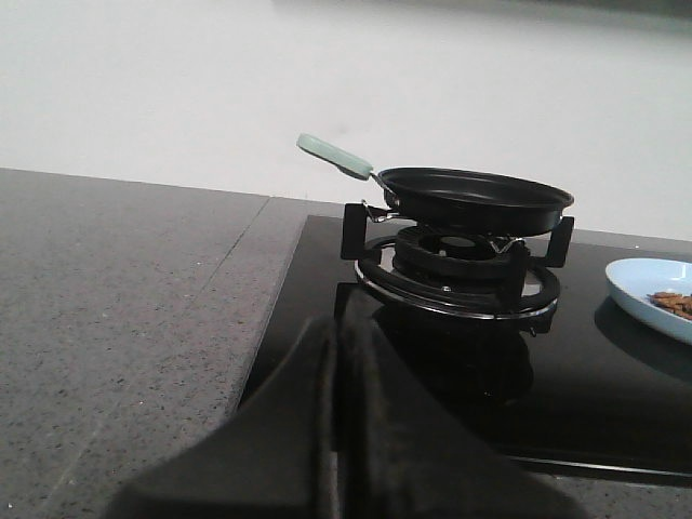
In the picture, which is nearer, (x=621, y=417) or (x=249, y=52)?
(x=621, y=417)

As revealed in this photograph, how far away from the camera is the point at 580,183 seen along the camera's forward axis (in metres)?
0.735

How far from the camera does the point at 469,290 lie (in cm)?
42.7

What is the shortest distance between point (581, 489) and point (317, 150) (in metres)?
0.278

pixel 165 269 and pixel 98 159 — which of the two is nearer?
pixel 165 269

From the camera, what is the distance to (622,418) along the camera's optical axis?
0.295 meters

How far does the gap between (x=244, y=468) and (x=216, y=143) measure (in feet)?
2.304

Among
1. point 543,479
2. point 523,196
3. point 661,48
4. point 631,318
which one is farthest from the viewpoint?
point 661,48

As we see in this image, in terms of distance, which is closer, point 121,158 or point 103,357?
point 103,357

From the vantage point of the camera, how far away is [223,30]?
2.234 feet

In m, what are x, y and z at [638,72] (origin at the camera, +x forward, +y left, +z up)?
(0.688, -0.375, 0.209)

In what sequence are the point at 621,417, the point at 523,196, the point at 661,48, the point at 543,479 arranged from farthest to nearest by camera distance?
the point at 661,48, the point at 523,196, the point at 621,417, the point at 543,479

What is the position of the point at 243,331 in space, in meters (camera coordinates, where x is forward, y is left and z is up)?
(0.356, 0.069, -0.064)

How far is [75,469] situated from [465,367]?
0.219 meters

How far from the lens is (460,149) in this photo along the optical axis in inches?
28.50

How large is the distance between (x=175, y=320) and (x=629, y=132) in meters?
0.635

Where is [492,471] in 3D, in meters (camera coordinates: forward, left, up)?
(0.062, -0.017, -0.028)

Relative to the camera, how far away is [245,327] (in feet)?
1.192

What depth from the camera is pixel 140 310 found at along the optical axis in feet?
1.219

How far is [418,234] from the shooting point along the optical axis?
487 millimetres

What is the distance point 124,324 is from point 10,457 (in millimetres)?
127

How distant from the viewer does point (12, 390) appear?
274 millimetres

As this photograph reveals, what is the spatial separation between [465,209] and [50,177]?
591mm
